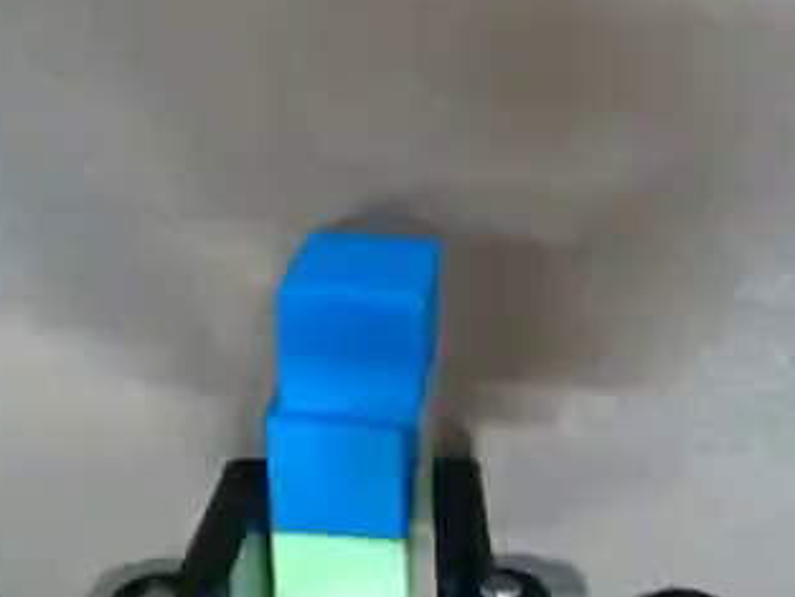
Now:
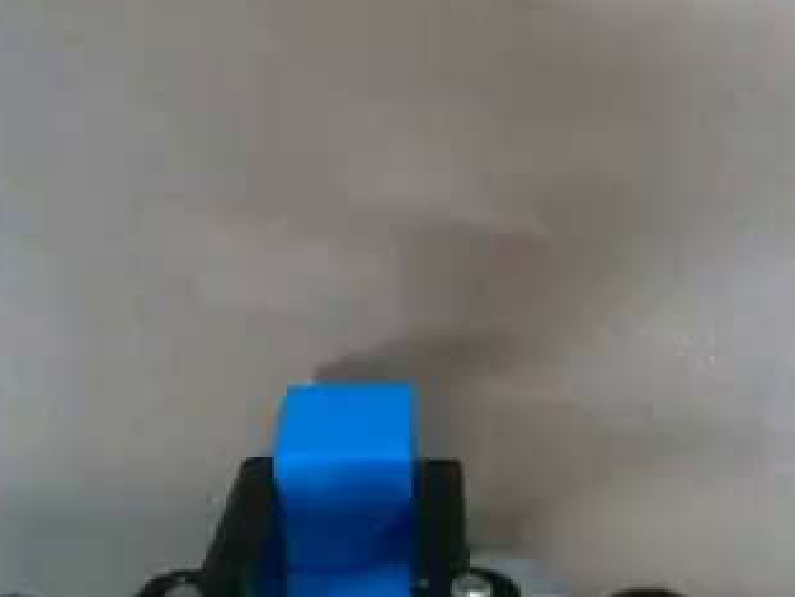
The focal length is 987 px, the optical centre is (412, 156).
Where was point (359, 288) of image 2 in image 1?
[278, 115]
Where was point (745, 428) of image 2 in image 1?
[700, 252]
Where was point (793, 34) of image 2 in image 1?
out of view
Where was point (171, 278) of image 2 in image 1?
[80, 114]
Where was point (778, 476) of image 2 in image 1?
[737, 304]
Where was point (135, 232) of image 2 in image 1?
[39, 66]
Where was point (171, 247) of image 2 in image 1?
[78, 81]
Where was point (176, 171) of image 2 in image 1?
out of view
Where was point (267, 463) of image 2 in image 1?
on the gripper
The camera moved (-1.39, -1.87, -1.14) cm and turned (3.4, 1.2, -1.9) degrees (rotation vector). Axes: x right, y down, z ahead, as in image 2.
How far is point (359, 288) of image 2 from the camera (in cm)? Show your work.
Same point in image 1: (278, 115)
Lens distortion: small
Without the rotation = (278, 115) rotated by (-3.4, -1.2, 1.9) degrees = (257, 169)
Parallax in y = 169 - 288 = -119 px
Pixels from centre = 169 - 156 = 13 px
Depth = (focal length × move down - pixels from centre × move ahead) / parallax = (987 × (-1.87) - 13 × (-1.14)) / (-119) = (-1845.69 - (-14.82)) / (-119) = -1830.87 / (-119) = 15.4 cm
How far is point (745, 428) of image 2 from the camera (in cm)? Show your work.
Same point in image 1: (700, 252)
Lens distortion: small
Without the rotation = (700, 252) rotated by (-3.4, -1.2, 1.9) degrees = (676, 320)
Parallax in y = 320 - 428 = -108 px
Pixels from centre = 320 - 156 = 164 px
Depth = (focal length × move down - pixels from centre × move ahead) / parallax = (987 × (-1.87) - 164 × (-1.14)) / (-108) = (-1845.69 - (-186.96)) / (-108) = -1658.73 / (-108) = 15.4 cm
